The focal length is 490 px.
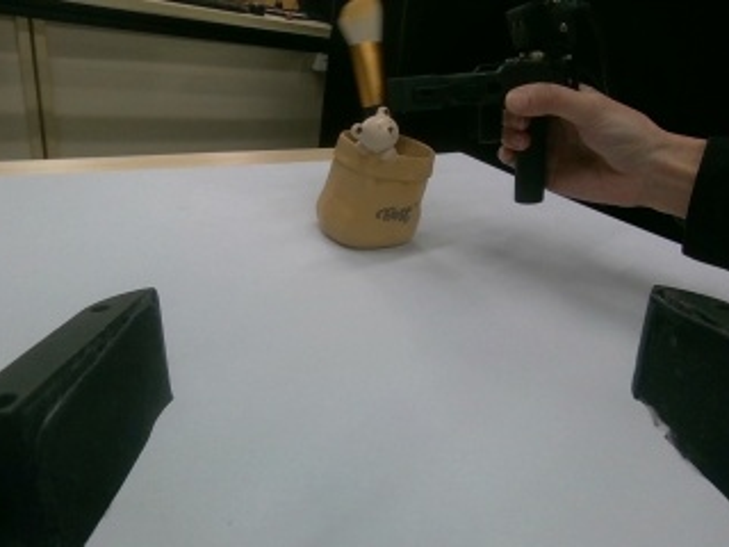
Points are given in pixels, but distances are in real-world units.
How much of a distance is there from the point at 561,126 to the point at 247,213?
257 mm

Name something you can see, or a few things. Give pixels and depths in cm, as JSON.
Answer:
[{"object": "tan pot", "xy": [374, 194], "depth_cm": 36.1}, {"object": "gold brush handle", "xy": [363, 69], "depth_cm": 35.7}]

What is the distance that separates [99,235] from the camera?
32.1cm

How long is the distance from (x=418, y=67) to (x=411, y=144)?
43.40 inches

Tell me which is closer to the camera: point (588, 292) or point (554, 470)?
point (554, 470)

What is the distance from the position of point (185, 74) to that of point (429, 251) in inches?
54.98

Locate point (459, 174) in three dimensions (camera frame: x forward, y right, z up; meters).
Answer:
(0.631, 0.119, 0.126)

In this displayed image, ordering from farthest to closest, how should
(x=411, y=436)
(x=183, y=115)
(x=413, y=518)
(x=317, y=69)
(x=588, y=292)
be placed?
1. (x=317, y=69)
2. (x=183, y=115)
3. (x=588, y=292)
4. (x=411, y=436)
5. (x=413, y=518)

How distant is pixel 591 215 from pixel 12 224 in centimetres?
57.1

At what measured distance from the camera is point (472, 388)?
0.263m

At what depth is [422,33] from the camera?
1357mm

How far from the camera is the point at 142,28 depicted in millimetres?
1041

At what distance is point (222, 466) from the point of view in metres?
0.188

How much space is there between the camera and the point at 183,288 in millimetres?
289

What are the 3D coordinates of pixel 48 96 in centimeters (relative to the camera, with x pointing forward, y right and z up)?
(128.8, -85.2, 47.7)

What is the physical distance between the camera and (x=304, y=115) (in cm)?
187.4

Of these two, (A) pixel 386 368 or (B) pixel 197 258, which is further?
(B) pixel 197 258

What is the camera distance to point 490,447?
227 mm
